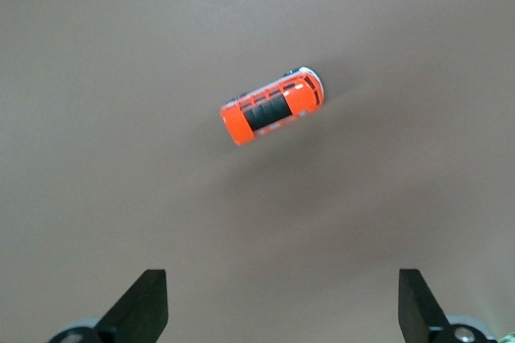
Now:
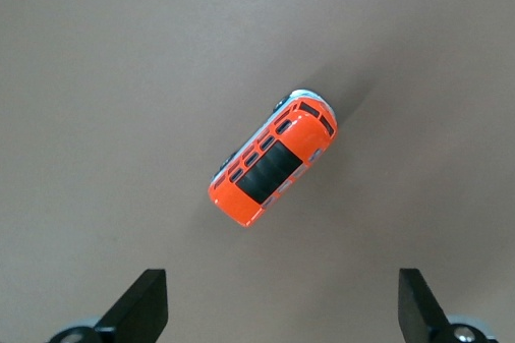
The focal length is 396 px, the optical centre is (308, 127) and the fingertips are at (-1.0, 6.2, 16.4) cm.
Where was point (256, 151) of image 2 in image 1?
[265, 96]
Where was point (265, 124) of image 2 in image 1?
[276, 81]
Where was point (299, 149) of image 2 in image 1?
[294, 105]
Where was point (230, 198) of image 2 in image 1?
[234, 120]
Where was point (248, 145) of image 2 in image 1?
[260, 90]
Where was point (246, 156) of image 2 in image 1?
[256, 96]
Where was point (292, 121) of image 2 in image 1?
[296, 85]
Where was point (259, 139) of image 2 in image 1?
[269, 89]
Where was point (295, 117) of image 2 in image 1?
[299, 84]
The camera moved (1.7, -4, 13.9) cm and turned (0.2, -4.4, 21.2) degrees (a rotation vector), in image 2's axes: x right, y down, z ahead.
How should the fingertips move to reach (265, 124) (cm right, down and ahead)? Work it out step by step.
Match in image 1: (276, 81)
Lens distortion: small
With the camera's turn undone = (276, 81) rotated by (-0.2, 4.4, -21.2) degrees = (292, 92)
Shift in y = 92 - 124 = -32 px
Pixels from centre = 92 - 127 = -35 px
Depth = (focal length * move down - pixels from centre * move ahead) / shift = (396 * (-4) - (-35) * 13.9) / (-32) = (-1584 - (-486.5)) / (-32) = -1097.5 / (-32) = 34.3 cm
Right of the camera = (x - centre x) * depth / focal length = (265 - 308) * 34.3 / 396 = -3.7 cm
Down from the camera = (y - centre y) * depth / focal length = (124 - 127) * 34.3 / 396 = -0.3 cm
Offset = (right, down, depth) - fingertips = (-3.7, -0.3, 34.3) - (-1.0, 6.2, 16.4) = (-2.7, -6.5, 17.9) cm
Is that point where the fingertips would close? no
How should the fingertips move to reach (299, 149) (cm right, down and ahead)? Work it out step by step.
Match in image 1: (294, 105)
Lens distortion: small
With the camera's turn undone = (294, 105) rotated by (-0.2, 4.4, -21.2) degrees = (317, 107)
Shift in y = 107 - 149 = -42 px
Pixels from centre = 107 - 127 = -20 px
Depth = (focal length * move down - pixels from centre * move ahead) / shift = (396 * (-4) - (-20) * 13.9) / (-42) = (-1584 - (-278)) / (-42) = -1306 / (-42) = 31.1 cm
Right of the camera = (x - centre x) * depth / focal length = (299 - 308) * 31.1 / 396 = -0.7 cm
Down from the camera = (y - centre y) * depth / focal length = (149 - 127) * 31.1 / 396 = 1.7 cm
Offset = (right, down, depth) - fingertips = (-0.7, 1.7, 31.1) - (-1.0, 6.2, 16.4) = (0.3, -4.5, 14.7) cm
Is that point where the fingertips would close? no
